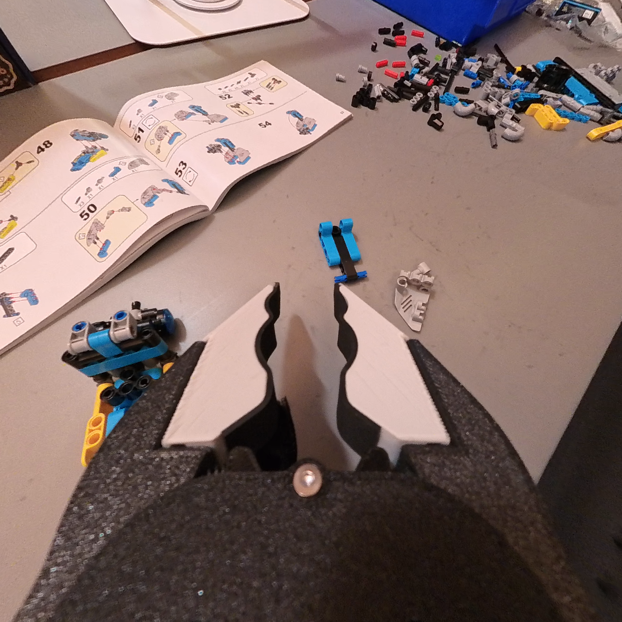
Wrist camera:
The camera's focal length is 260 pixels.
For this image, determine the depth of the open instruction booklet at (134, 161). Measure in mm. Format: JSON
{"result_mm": 195}
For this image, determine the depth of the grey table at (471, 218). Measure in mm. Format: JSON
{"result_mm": 225}
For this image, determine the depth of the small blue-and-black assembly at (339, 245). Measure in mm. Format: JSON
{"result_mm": 194}
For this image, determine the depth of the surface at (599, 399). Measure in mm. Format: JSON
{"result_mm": 161}
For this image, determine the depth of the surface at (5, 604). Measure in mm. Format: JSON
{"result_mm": 112}
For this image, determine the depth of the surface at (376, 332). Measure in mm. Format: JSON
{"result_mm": 97}
